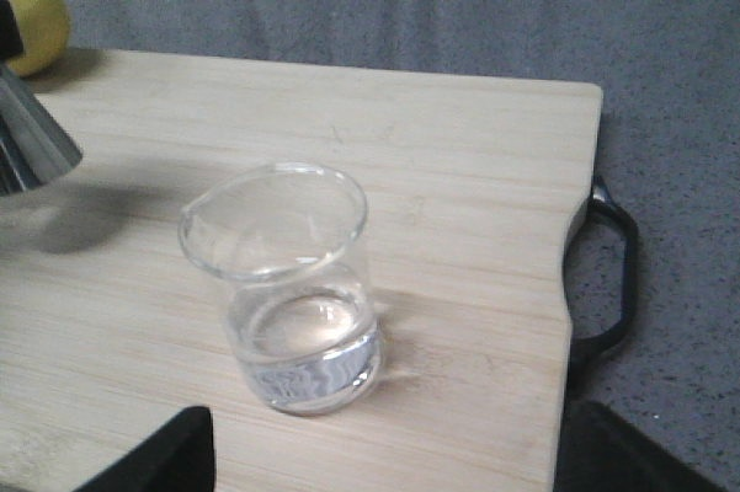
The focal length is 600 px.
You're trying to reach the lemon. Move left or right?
Hmm, left.
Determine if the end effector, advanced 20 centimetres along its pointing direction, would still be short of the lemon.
yes
